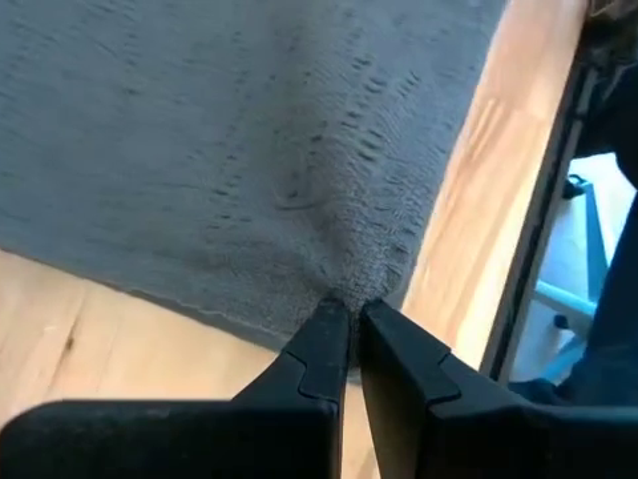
Looking at this photo, what's the depth of the spot at pixel column 95, row 387, in millimetres?
=> 220 mm or so.
Looking at this photo, what's the depth of the spot at pixel column 608, row 68, in millimetres?
=> 295 mm or so.
Looking at this photo, what's the depth of the spot at pixel column 394, row 449, in millimetres?
=> 72 mm or so.
Looking at this photo, what's the depth of the spot at pixel column 7, row 314, in millimetres?
=> 216 mm or so.
Looking at this photo, what's the depth of the spot at pixel column 23, row 402, in millimetres?
=> 212 mm or so.
Looking at this photo, what's the depth of the spot at pixel column 7, row 402, in millimetres?
=> 211 mm or so.
What's the depth of the spot at pixel column 484, row 165 in this frame, in millimetres?
=> 286 mm.
how far is it the spot at pixel column 484, row 165 to the spot at pixel column 23, row 402
Give it in millimetres.
=> It comes to 301 mm.
